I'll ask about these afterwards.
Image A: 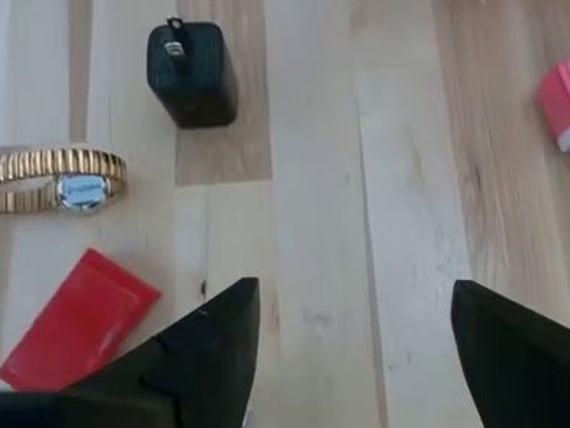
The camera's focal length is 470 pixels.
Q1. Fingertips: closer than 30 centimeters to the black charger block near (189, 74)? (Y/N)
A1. Y

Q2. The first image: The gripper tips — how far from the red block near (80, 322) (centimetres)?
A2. 13.8

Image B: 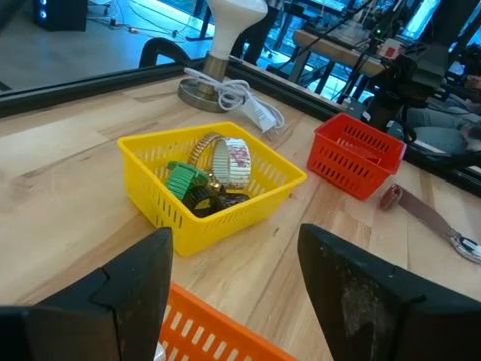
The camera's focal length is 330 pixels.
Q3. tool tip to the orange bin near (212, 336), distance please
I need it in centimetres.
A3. 8.7

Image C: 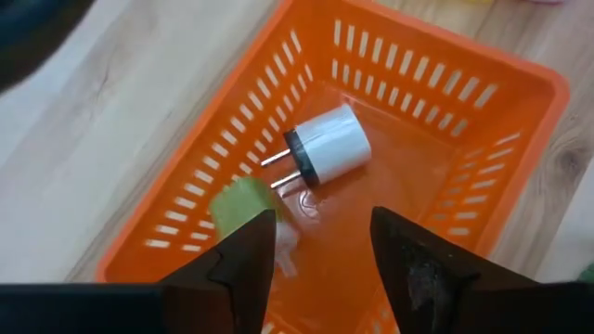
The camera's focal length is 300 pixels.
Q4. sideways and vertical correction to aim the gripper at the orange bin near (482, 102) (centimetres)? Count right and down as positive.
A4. [+6.6, -3.9]

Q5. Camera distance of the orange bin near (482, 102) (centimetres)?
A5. 12.4

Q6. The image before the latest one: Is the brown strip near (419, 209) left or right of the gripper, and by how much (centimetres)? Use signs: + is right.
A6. +27.7

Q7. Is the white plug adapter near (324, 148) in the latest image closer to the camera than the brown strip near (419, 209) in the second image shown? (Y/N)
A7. Y

